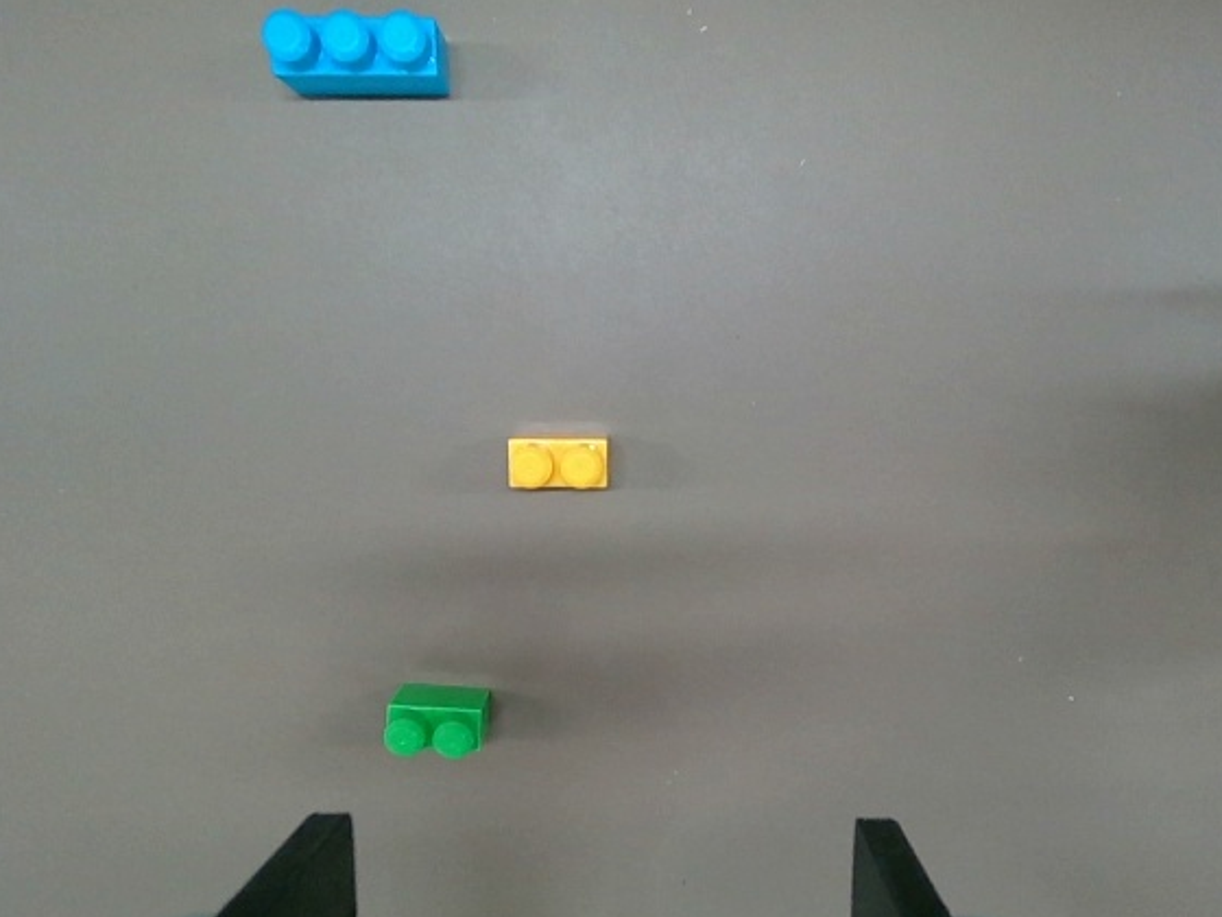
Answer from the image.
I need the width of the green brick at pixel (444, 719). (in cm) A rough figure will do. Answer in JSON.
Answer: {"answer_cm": 7}
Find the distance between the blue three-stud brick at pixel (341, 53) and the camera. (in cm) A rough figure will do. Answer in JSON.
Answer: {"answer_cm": 48}
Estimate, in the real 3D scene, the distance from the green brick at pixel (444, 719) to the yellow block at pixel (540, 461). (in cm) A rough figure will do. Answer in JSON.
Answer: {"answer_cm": 19}
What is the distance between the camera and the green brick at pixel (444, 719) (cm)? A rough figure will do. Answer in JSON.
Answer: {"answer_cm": 57}
